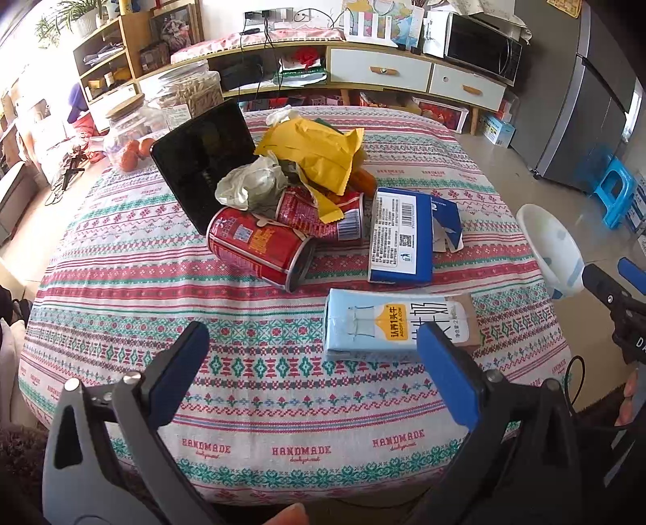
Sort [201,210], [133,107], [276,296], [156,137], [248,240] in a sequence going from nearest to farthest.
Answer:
1. [248,240]
2. [276,296]
3. [201,210]
4. [133,107]
5. [156,137]

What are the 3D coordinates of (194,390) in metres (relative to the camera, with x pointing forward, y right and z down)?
(0.159, -0.093, 0.108)

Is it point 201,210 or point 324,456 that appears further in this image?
point 201,210

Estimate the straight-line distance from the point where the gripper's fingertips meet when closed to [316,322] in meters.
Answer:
0.07

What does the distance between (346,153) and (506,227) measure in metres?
0.25

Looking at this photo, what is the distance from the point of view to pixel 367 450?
0.437ft

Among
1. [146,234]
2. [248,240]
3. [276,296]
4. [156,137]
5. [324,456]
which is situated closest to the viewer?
[324,456]

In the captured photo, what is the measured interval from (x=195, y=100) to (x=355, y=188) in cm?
27.1

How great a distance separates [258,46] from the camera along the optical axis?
0.76 m

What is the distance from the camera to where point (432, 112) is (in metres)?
1.04

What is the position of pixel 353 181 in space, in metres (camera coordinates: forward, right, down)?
(0.284, 0.048, -0.086)

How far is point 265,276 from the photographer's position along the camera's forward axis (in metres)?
0.20

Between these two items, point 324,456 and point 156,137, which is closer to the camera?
point 324,456

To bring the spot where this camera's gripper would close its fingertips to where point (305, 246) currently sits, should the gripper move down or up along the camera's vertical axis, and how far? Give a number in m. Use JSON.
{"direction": "up", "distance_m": 0.041}

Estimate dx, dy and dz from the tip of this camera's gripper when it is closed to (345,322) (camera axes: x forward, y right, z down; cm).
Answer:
(3.2, 2.2, 1.2)

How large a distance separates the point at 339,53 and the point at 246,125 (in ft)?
2.98

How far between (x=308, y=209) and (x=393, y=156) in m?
0.21

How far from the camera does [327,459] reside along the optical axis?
0.424 feet

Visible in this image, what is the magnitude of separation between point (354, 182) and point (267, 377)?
227mm

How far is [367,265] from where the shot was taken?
0.772ft

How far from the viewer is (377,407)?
0.512 ft

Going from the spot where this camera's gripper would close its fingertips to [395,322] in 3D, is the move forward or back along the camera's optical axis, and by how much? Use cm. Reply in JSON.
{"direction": "forward", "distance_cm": 3.0}

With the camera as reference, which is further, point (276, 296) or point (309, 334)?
point (276, 296)

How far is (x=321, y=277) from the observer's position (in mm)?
228

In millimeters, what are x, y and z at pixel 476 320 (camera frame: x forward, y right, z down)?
(157, 127, 52)

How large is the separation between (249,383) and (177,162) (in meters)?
0.21

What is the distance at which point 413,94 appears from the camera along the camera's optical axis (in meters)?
1.00
